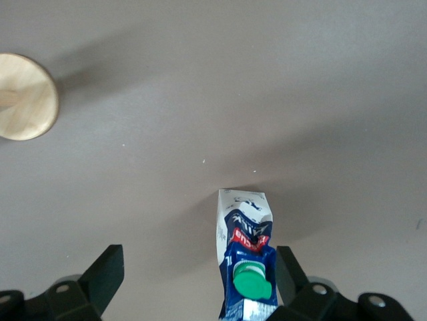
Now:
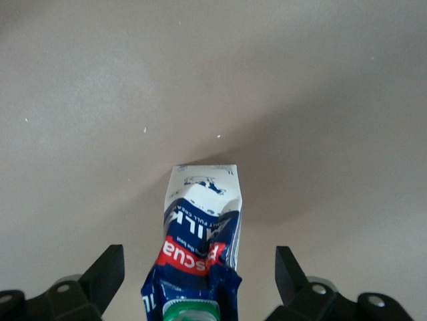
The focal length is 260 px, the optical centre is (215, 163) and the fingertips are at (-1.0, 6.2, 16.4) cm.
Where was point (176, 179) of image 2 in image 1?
[226, 197]
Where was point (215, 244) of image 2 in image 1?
[262, 236]
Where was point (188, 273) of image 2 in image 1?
[248, 249]
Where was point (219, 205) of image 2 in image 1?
[259, 217]
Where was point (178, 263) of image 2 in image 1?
[243, 243]
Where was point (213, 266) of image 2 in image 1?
[263, 245]
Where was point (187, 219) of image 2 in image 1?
[243, 221]
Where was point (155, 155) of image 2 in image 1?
[208, 179]
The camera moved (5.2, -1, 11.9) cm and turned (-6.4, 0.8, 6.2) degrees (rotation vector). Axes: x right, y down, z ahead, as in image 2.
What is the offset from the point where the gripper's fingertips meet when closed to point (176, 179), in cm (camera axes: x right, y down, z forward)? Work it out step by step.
In image 1: (226, 197)
Lens distortion: small
Corrected for the turn = (226, 197) rotated by (6.4, -0.8, -6.2) degrees = (224, 167)
Parallax in x = 224 - 176 = 48 px
Pixels from centre = 224 - 215 = 9 px
Depth = (focal length * move right - pixels from centre * move ahead) / parallax = (260 * 5.2 - 9 * 11.9) / 48 = (1352 - 107.1) / 48 = 1244.9 / 48 = 25.9 cm
Right of the camera = (x - centre x) * depth / focal length = (176 - 215) * 25.9 / 260 = -3.9 cm
Down from the camera = (y - centre y) * depth / focal length = (179 - 163) * 25.9 / 260 = 1.6 cm
Offset = (right, down, depth) - fingertips = (-3.9, 1.6, 25.9) - (-1.0, 6.2, 16.4) = (-2.9, -4.6, 9.5) cm
Would closing now pinch that exact spot? no
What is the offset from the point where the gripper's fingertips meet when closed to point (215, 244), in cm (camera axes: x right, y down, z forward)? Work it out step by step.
In image 1: (262, 236)
Lens distortion: small
Corrected for the turn = (262, 236) rotated by (6.4, -0.8, -6.2) degrees = (263, 200)
Parallax in x = 263 - 215 = 48 px
Pixels from centre = 263 - 215 = 48 px
Depth = (focal length * move right - pixels from centre * move ahead) / parallax = (260 * 5.2 - 48 * 11.9) / 48 = (1352 - 571.2) / 48 = 780.8 / 48 = 16.3 cm
Right of the camera = (x - centre x) * depth / focal length = (215 - 215) * 16.3 / 260 = 0.0 cm
Down from the camera = (y - centre y) * depth / focal length = (244 - 163) * 16.3 / 260 = 5.1 cm
Offset = (right, down, depth) - fingertips = (0.0, 5.1, 16.3) - (-1.0, 6.2, 16.4) = (1.0, -1.1, -0.1) cm
Would closing now pinch that exact spot? maybe
